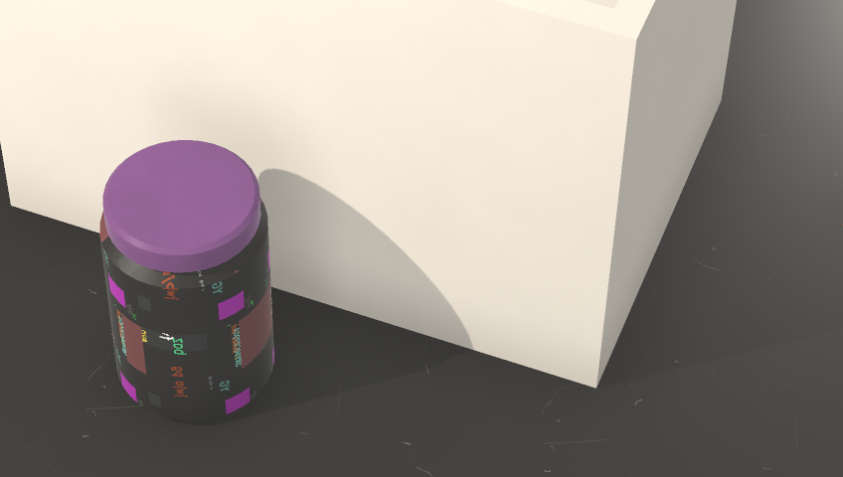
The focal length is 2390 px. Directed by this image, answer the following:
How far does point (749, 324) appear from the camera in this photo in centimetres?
112.1

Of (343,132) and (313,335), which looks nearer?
(343,132)

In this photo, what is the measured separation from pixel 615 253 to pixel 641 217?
46 mm

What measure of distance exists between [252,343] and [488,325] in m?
0.112

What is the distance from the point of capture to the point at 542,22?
942 mm

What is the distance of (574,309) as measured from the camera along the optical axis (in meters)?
1.060

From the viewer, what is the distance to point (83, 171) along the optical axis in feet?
3.682

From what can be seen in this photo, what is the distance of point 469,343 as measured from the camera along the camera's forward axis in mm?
1106

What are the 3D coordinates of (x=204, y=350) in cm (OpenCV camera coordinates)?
(-9.4, 4.8, 103.5)

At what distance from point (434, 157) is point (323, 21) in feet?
0.261

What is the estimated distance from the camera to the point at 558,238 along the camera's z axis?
103.0 centimetres

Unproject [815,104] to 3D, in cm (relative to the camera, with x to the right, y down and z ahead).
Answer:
(20.1, -6.8, 121.8)

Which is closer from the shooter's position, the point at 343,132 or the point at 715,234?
the point at 343,132

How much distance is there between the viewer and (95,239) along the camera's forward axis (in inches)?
45.25

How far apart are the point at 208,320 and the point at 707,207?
0.279 meters

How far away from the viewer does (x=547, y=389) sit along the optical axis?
109.4cm

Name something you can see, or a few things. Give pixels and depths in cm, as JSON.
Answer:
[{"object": "jar", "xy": [188, 279], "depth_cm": 100.3}]

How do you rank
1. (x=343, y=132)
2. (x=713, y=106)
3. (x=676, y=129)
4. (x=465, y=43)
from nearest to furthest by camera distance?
(x=465, y=43)
(x=343, y=132)
(x=676, y=129)
(x=713, y=106)
